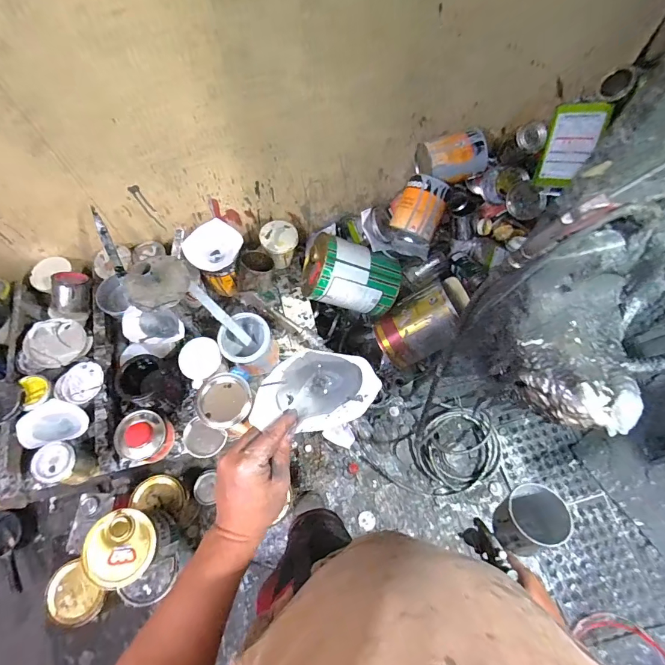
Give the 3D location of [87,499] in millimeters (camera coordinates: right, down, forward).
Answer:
(-727, 497, 1115)

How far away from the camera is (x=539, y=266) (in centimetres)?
53.8

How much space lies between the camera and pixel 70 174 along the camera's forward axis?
0.748 m

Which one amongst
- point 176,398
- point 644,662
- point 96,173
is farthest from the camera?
point 644,662

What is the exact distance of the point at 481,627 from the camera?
27.4cm

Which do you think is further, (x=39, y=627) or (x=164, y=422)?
(x=39, y=627)

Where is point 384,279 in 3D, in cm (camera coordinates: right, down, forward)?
(12.9, -13.0, 93.1)

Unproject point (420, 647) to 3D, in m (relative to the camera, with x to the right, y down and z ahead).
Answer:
(0.057, 0.202, 0.241)

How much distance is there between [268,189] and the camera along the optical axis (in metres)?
0.904

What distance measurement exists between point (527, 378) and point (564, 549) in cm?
110.2

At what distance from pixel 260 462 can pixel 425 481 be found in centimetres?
111.9

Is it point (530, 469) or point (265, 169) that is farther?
point (530, 469)

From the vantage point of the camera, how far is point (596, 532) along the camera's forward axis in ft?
4.314

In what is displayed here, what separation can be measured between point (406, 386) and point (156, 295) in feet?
2.666

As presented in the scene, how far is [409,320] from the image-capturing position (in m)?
0.941

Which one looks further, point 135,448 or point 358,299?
point 358,299

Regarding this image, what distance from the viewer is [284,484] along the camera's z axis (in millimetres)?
416

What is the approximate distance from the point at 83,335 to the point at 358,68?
0.813 metres

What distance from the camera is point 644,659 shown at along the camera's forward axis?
1176mm

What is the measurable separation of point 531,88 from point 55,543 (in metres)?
1.988

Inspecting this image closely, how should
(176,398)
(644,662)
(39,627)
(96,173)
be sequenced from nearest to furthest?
(96,173) → (176,398) → (644,662) → (39,627)

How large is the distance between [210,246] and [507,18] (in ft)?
2.468

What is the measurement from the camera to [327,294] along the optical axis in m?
0.916
